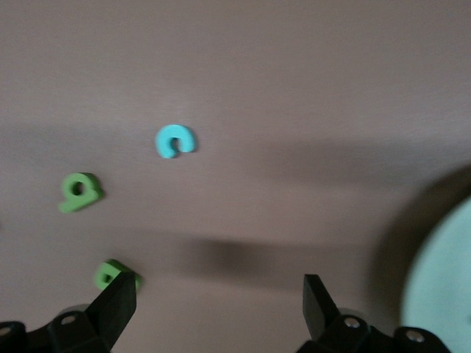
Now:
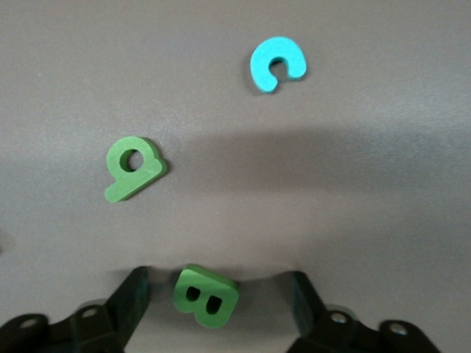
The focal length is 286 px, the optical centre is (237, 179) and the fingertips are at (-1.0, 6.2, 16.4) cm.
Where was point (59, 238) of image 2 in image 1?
[29, 229]
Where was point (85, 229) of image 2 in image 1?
[43, 226]
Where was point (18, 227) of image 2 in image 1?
[6, 218]
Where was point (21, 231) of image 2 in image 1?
[7, 221]
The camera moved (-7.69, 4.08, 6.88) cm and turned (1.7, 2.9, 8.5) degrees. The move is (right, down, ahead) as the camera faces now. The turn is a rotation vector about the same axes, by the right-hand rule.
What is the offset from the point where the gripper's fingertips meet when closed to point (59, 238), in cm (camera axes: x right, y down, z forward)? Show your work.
In image 1: (29, 229)
Lens distortion: small
With the camera's turn undone = (29, 229) rotated by (-1.7, -2.9, -8.5) degrees = (15, 273)
Shift in x = 15 - 59 = -44 px
Pixels from centre = 15 - 237 = -222 px
Depth = (focal length * move right - pixels from centre * move ahead) / shift = (286 * (-7.69) - (-222) * 6.88) / (-44) = (-2199.34 - (-1527.36)) / (-44) = -671.98 / (-44) = 15.3 cm
Right of the camera ~ -9.7 cm
Down from the camera ~ 3.2 cm
Offset = (right, down, depth) - fingertips = (-9.7, 3.2, 15.3) - (-1.0, 6.2, 16.4) = (-8.7, -3.0, -1.1) cm
Between the fingers? no
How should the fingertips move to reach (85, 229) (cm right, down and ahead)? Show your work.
In image 1: (43, 226)
Lens distortion: small
With the camera's turn undone = (43, 226) rotated by (-1.7, -2.9, -8.5) degrees = (30, 267)
Shift in x = 30 - 85 = -55 px
Pixels from centre = 30 - 237 = -207 px
Depth = (focal length * move right - pixels from centre * move ahead) / shift = (286 * (-7.69) - (-207) * 6.88) / (-55) = (-2199.34 - (-1424.16)) / (-55) = -775.18 / (-55) = 14.1 cm
Right of the camera ~ -7.6 cm
Down from the camera ~ 2.5 cm
Offset = (right, down, depth) - fingertips = (-7.6, 2.5, 14.1) - (-1.0, 6.2, 16.4) = (-6.6, -3.7, -2.3) cm
Between the fingers? no
